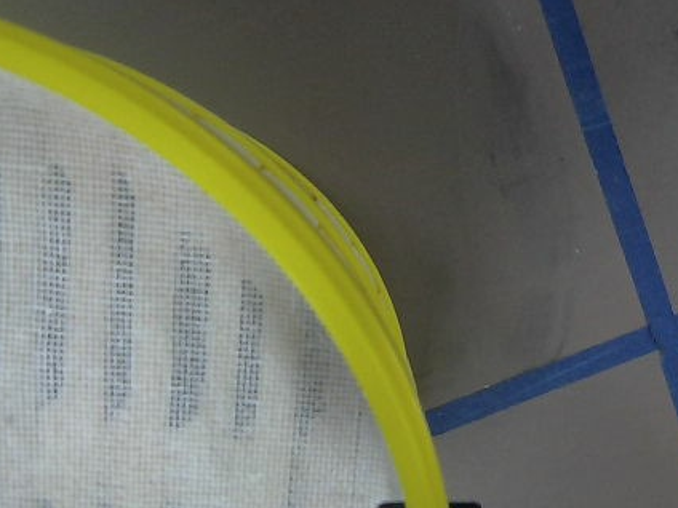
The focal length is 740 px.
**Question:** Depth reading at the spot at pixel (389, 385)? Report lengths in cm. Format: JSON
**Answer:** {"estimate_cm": 12.5}

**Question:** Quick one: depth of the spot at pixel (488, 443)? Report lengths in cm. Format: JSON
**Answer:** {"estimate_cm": 26.1}

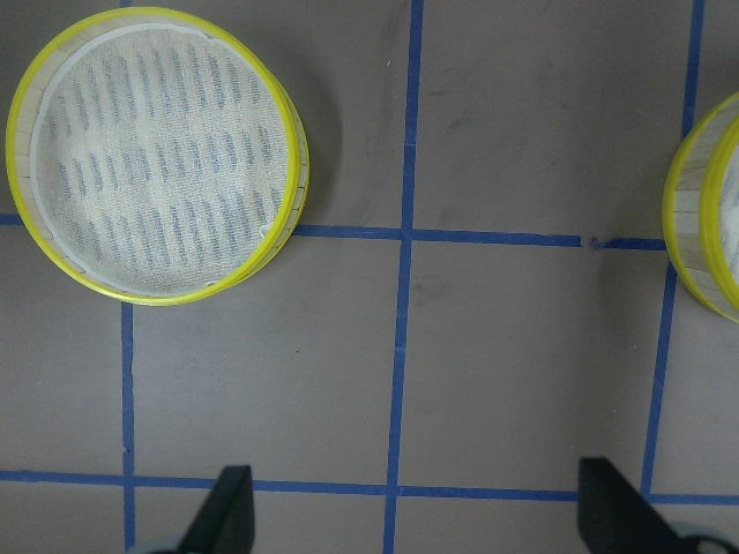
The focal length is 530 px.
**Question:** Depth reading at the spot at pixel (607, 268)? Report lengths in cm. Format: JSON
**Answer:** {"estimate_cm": 47.3}

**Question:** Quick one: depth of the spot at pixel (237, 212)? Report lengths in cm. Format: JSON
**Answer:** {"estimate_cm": 43.4}

